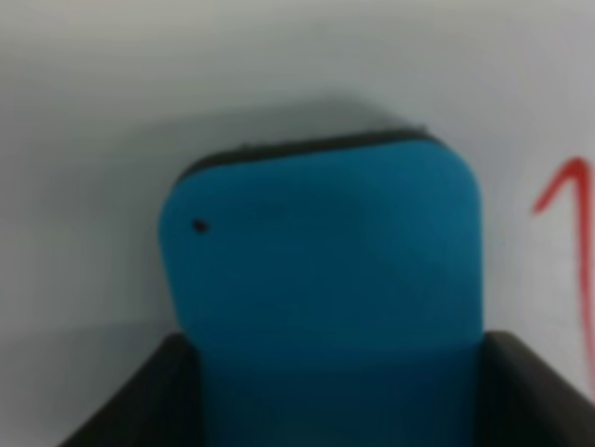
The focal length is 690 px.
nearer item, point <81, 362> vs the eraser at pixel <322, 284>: The eraser at pixel <322, 284>.
